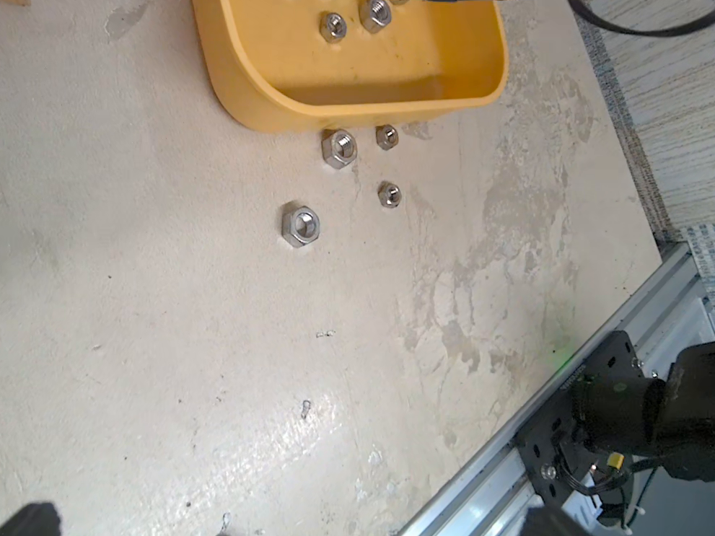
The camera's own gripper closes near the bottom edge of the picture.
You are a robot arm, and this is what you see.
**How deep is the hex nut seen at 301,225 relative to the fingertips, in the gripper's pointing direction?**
That'd be 249 mm.

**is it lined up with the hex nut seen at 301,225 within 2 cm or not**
No

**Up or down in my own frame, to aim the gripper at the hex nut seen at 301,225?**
Move the gripper down.

